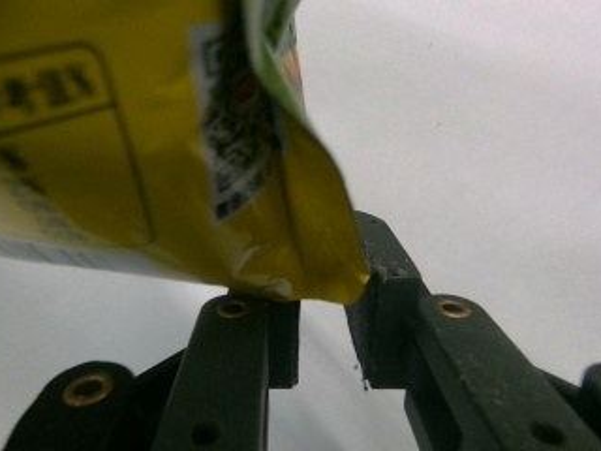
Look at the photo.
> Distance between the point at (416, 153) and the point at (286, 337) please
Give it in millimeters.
135 mm
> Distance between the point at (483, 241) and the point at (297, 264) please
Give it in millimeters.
109 mm
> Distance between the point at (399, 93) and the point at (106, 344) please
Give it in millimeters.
184 mm
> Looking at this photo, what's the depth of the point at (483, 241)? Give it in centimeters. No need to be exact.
15 cm
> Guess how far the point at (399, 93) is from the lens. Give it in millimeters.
220 mm
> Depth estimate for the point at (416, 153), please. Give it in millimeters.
188 mm
